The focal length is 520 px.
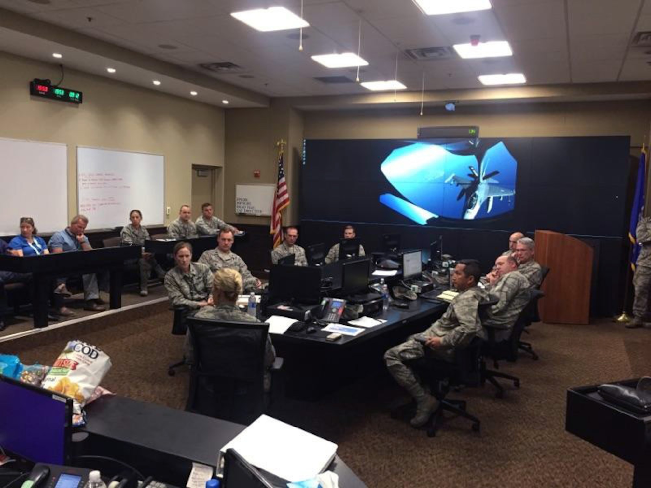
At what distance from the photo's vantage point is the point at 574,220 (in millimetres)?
7750

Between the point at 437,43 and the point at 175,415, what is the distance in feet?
16.5

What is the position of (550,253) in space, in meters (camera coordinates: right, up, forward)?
(3.11, -0.14, 7.24)

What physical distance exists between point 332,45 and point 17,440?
5.23 m

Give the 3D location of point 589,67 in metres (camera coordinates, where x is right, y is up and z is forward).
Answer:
(3.29, 2.20, 6.52)

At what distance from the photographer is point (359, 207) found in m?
9.21

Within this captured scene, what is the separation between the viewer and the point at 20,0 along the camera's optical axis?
190 inches

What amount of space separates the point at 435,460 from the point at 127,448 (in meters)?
2.16

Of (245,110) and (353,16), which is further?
(245,110)

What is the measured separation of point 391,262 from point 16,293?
423 cm

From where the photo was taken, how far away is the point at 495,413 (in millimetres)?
4105

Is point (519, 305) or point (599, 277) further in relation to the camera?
point (599, 277)

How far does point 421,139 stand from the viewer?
8695 mm

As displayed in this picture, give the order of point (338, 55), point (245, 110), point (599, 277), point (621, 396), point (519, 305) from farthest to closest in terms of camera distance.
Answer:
point (245, 110), point (599, 277), point (338, 55), point (519, 305), point (621, 396)

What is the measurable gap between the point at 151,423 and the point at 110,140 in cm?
655

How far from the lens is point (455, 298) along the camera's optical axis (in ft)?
12.2

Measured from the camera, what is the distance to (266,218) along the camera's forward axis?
388 inches

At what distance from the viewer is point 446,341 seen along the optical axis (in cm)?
355

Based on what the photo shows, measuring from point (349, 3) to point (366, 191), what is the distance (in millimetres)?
4697

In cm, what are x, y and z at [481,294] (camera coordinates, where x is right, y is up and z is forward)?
(112, -37, 375)

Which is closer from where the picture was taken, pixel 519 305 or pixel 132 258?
pixel 519 305

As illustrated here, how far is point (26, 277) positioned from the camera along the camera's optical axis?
5.78m

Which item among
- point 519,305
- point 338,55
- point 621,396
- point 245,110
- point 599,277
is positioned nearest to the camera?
point 621,396
